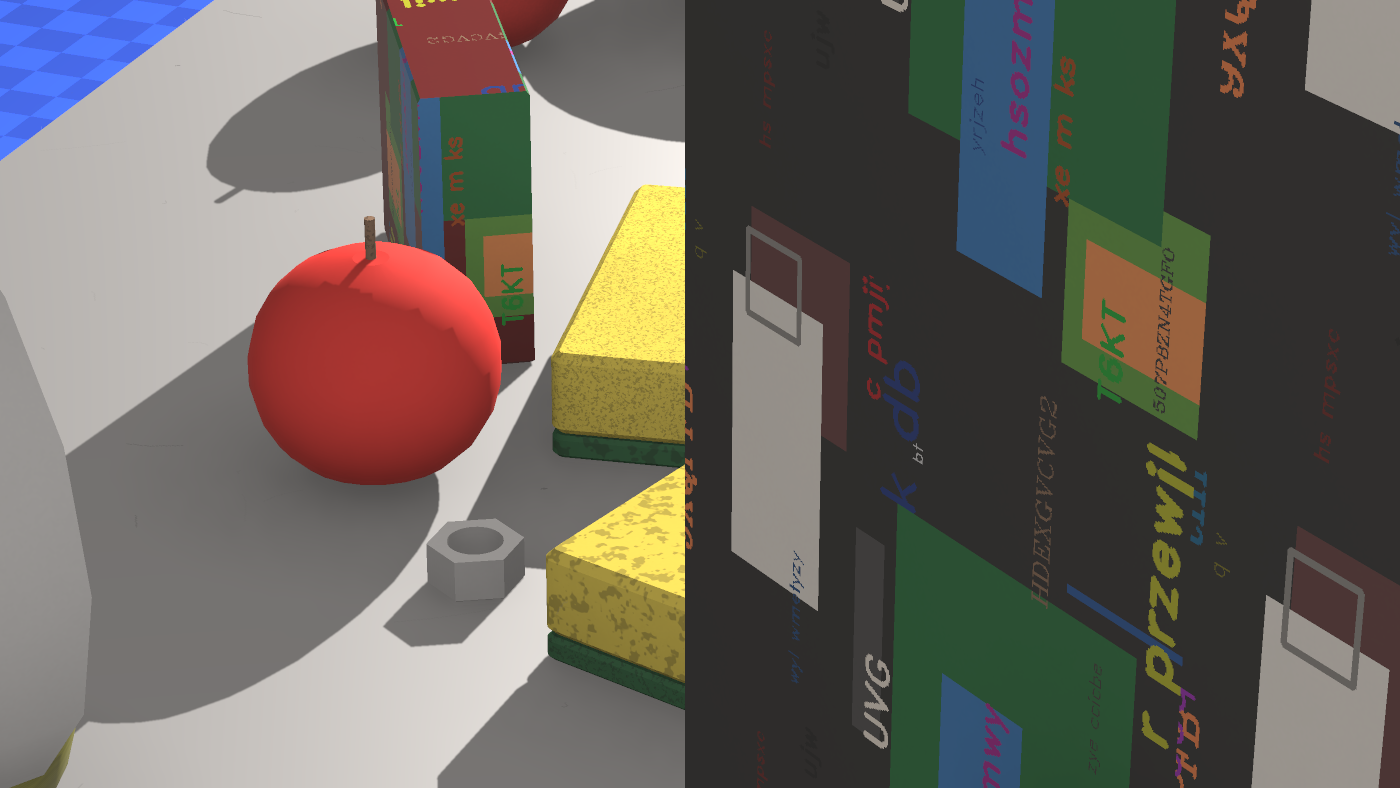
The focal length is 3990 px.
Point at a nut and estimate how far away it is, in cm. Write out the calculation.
Position in the image: (475, 560)
Endpoints: (427, 563), (524, 557)
Span in the image = sqrt((524 - 427)^2 + (563 - 557)^2) = 97 px
True span: about 2.2 cm
Distance from the camera = focal length * true span / span in the image = 3990 * 2.2 / 97 = 90.5 cm
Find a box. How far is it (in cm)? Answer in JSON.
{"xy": [460, 152], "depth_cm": 97.6}
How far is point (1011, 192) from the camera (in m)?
0.590
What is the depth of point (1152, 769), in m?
0.598
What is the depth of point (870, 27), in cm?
60.9
